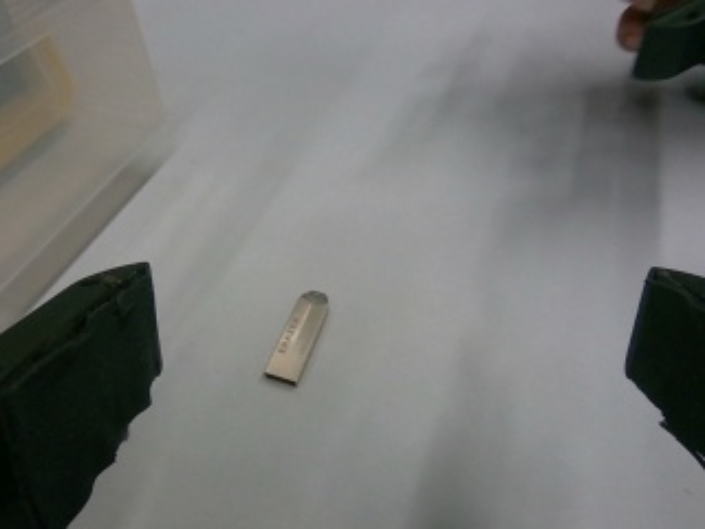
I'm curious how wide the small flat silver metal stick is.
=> 13 mm
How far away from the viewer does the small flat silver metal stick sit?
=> 175 mm
